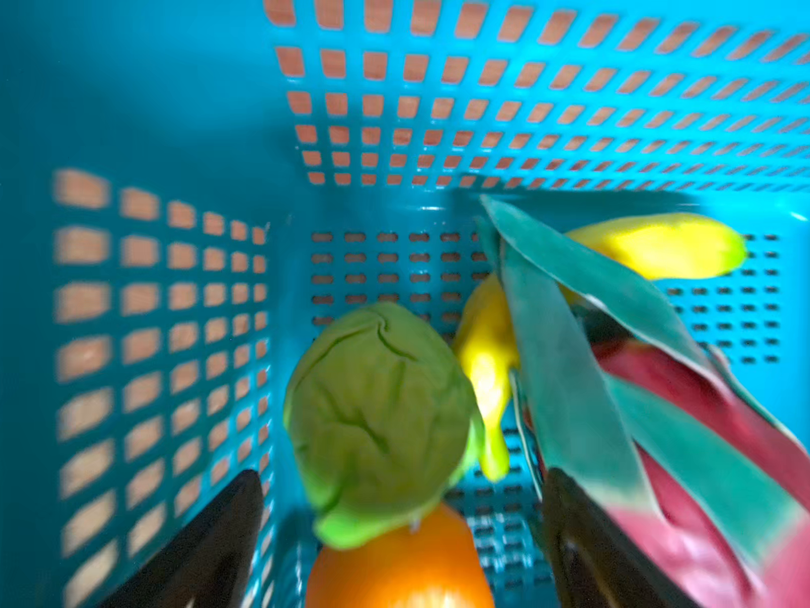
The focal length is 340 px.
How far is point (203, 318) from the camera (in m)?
0.10
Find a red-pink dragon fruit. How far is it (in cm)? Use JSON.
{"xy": [694, 447], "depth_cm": 9.8}
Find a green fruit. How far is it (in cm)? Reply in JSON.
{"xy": [379, 416], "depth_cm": 10.2}
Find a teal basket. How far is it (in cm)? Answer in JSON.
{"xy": [536, 105], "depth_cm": 10.5}
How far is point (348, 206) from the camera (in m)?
0.15
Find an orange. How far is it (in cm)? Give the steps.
Position in the image: (400, 563)
Opposite edges: (318, 555), (478, 555)
Size in pixels = 478 − 318 = 160 px
Physical size ≈ 5.9 cm
Depth = focal length × physical size / size in pixels = 340 × 5.9 / 160 = 12.5 cm
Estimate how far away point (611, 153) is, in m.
0.13
